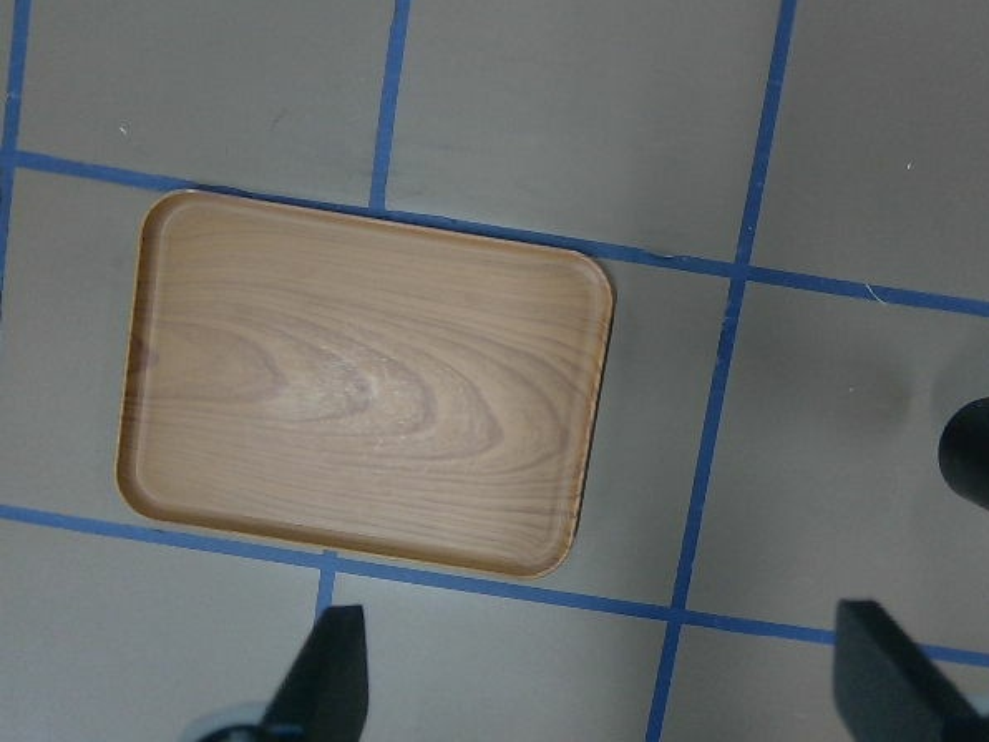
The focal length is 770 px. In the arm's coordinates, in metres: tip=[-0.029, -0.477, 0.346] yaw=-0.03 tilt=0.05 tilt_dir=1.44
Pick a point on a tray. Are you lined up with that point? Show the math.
Tray: at (355, 384)
Where the gripper would land: (555, 399)
Gap right in the image ≈ -0.133 m
Gap up in the image ≈ 0.013 m
Image right, in the arm's axes = (cos(yaw), sin(yaw)) = (cos(-0.03), sin(-0.03)) = (1.000, -0.030)
Image up, in the arm's axes = (-sin(yaw), cos(yaw)) = (0.030, 1.000)
Move = gap right × image right + gap up × image up = -0.133 × (1.000, -0.030) + 0.013 × (0.030, 1.000) = (-0.133, 0.017) m
New position = tip + move = (-0.029, -0.477) + (-0.133, 0.017) = (-0.162, -0.460) m
Length of the move = √((-0.133)² + 0.017²) = 0.134 m
Lined up (within 0.02 m)? 0.134 ≥ 0.02, so no
